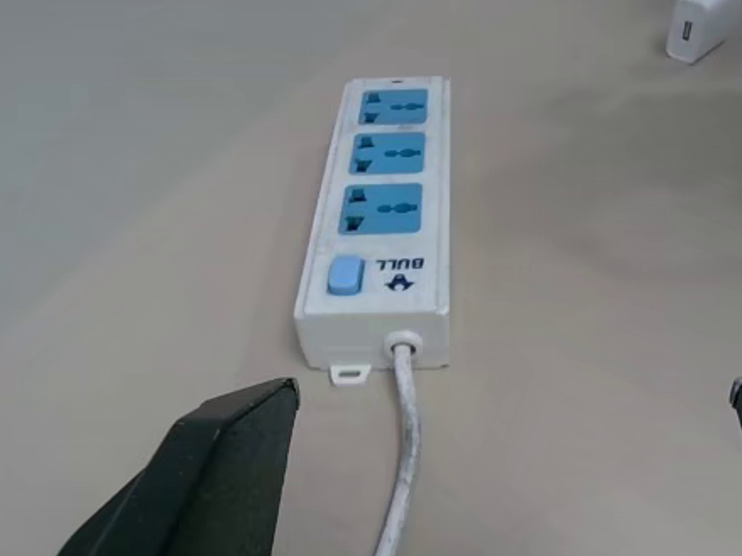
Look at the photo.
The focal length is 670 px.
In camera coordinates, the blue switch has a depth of 24.1 cm.
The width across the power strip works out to 5.3 cm.
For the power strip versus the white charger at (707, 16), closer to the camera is the power strip.
